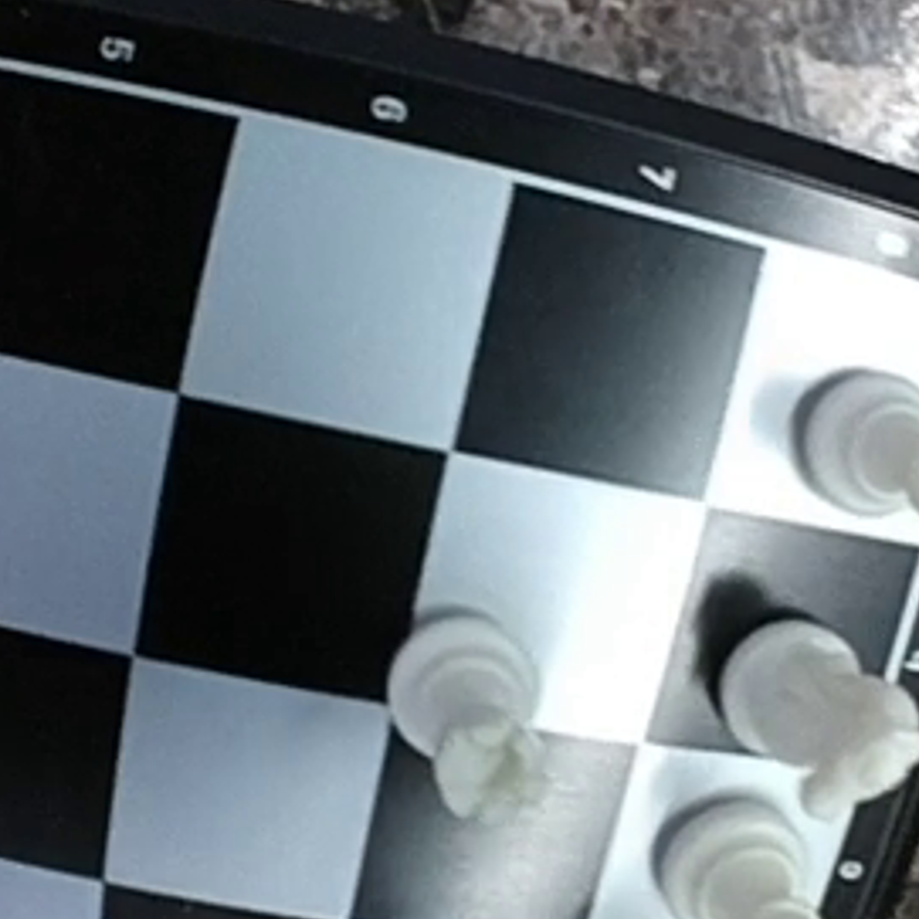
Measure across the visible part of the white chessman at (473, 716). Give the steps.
Physical span ≈ 1.6 cm
Edges: (419, 750), (537, 678)
Span in the image = √((537 − 419)² + (750 − 678)²) = 138 px
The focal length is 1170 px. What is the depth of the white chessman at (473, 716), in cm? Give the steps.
Depth = focal length × physical span / span in the image = 1170 × 1.6 / 138 = 13.6 cm
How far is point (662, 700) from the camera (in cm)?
14.1
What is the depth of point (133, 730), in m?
0.130
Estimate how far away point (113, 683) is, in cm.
12.9
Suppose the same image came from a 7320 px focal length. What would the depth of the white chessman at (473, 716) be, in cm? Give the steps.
Depth = focal length × physical span / span in the image = 7320 × 1.6 / 138 = 84.9 cm
